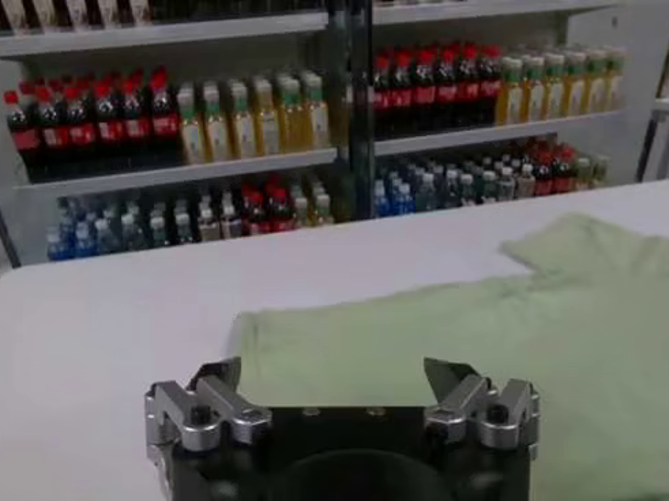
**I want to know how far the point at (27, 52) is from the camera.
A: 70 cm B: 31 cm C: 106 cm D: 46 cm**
C

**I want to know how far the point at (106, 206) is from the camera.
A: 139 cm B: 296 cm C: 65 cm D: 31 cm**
A

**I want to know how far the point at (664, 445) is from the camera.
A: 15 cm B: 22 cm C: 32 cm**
C

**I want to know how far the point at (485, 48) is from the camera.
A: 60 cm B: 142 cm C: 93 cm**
B

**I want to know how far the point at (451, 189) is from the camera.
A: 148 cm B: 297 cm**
A

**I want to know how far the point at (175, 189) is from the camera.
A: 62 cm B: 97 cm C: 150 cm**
C

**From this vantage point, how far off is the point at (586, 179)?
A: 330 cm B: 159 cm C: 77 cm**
B

